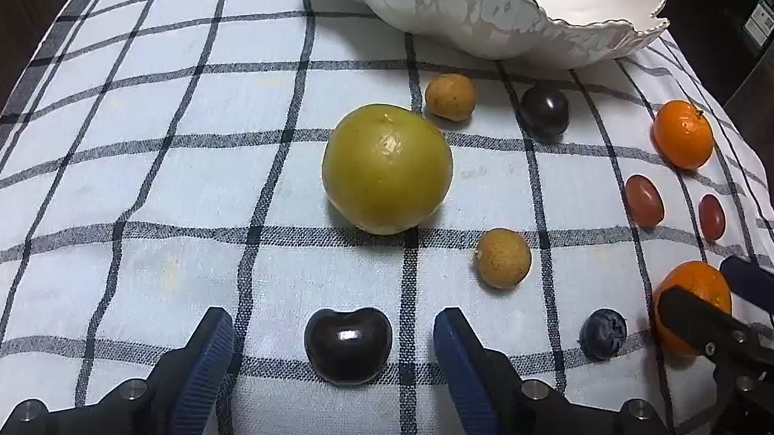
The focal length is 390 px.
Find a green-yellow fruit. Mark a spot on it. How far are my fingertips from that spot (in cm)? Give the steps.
Where the fingertips would meet: at (332, 316), depth ≈ 13.1 cm
Green-yellow fruit: at (388, 163), depth ≈ 12.3 cm
Ahead = object depth − fingertip depth = 12.3 − 13.1 = -0.8 cm
Right of the fingertips ≈ 1.8 cm
Down from the fingertips ≈ -5.2 cm
Straight-line distance = √(ahead² + right² + down²) = √((-0.8)² + 1.8² + (-5.2)²) = 5.6 cm
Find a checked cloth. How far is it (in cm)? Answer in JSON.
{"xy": [147, 186], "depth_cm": 16.4}
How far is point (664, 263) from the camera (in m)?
0.145
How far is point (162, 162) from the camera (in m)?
0.170
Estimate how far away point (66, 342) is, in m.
0.127
